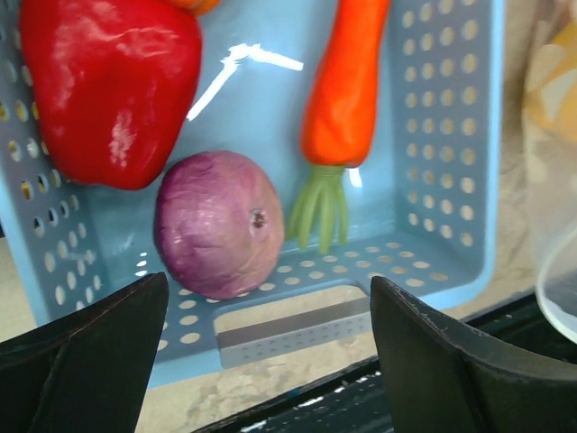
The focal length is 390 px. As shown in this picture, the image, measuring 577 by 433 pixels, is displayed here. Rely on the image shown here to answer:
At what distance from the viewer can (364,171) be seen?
259 mm

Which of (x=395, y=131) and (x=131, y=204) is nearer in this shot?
(x=131, y=204)

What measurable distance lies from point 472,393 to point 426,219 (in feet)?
0.598

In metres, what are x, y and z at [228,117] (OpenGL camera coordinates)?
(-0.035, 0.057, -0.227)

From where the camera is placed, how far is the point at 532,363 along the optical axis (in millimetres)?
71

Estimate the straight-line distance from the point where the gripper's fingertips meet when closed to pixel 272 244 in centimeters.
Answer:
5.1

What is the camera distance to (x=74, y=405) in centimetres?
8.3

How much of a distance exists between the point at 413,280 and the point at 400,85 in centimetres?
11.9

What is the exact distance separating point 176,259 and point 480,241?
0.501ft

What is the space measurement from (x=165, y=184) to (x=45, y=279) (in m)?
0.063

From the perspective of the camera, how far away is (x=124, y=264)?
0.231 metres

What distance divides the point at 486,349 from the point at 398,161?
190 millimetres

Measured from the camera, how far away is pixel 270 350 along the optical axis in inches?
7.01

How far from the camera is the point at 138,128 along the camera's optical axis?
16.1 centimetres

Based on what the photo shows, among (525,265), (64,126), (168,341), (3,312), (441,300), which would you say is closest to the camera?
(64,126)

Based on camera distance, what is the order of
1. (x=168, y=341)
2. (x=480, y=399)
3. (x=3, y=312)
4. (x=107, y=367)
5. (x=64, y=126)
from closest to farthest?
(x=480, y=399)
(x=107, y=367)
(x=64, y=126)
(x=168, y=341)
(x=3, y=312)

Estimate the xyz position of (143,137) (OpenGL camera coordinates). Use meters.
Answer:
(-0.061, 0.033, -0.164)

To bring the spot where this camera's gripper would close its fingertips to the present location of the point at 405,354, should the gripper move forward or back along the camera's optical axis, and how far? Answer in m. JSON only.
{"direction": "back", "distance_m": 0.043}

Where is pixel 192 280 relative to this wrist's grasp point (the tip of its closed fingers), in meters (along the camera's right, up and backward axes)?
(-0.037, -0.005, -0.033)

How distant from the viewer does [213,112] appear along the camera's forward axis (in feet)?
0.735

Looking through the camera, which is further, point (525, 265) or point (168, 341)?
point (525, 265)

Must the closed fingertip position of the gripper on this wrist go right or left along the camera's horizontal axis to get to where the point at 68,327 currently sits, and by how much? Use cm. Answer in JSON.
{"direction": "left", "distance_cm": 4.4}

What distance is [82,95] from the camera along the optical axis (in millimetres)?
150

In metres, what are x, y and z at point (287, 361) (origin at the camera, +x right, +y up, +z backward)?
(-0.001, -0.105, -0.282)

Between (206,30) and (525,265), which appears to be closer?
(206,30)

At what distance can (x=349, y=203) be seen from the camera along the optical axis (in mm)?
262

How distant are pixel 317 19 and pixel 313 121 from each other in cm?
6.5
